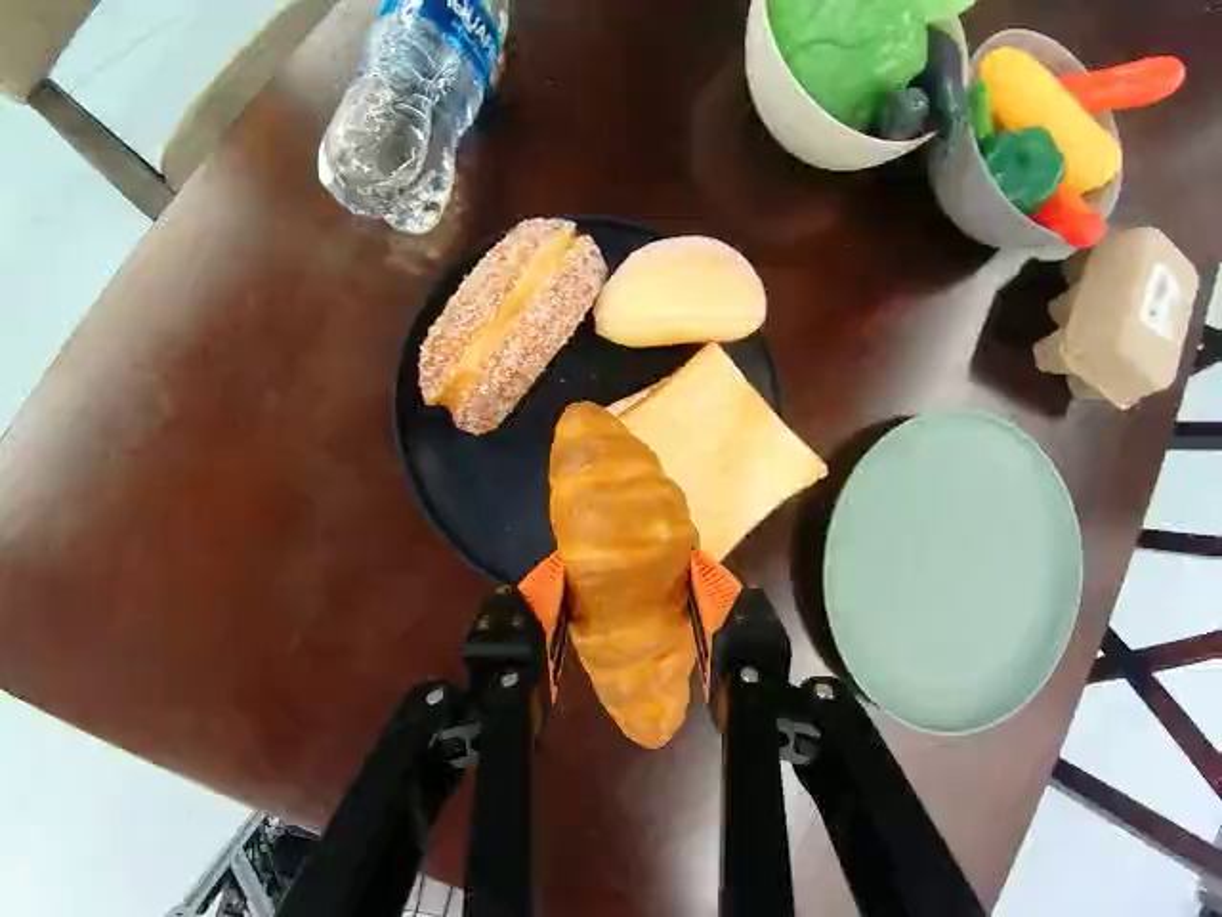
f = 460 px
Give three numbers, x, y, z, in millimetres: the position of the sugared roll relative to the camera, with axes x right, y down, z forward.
(-61, -80, 240)
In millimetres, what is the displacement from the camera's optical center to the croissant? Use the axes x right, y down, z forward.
(-2, 28, 164)
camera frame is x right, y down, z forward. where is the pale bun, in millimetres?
(32, -108, 269)
